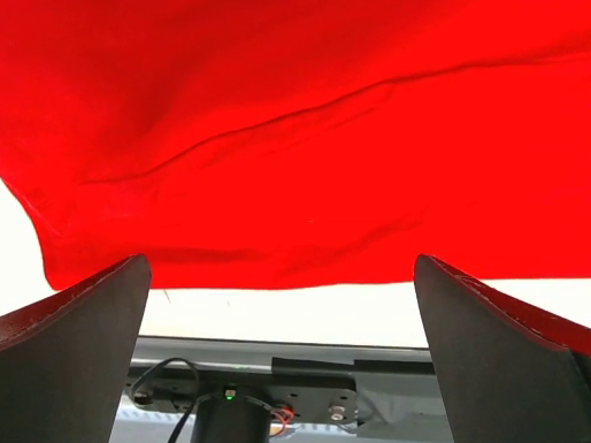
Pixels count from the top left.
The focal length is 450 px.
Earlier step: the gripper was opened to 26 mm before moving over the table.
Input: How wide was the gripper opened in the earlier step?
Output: The gripper was opened to 26 mm.
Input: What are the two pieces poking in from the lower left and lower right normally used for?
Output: Gripping and picking things up
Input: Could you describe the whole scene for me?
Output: A large red cloth with a few soft creases covers most of a white surface. Two dark grey gripper fingers come in from the lower left and right. Beyond the surface's edge, at the bottom, there is a grey rail and some black equipment with cables.
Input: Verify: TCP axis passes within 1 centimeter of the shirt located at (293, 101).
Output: No.
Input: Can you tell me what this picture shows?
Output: A piece of bright red fabric lies on a white surface, with two dark gripper fingers reaching in from the lower corners.
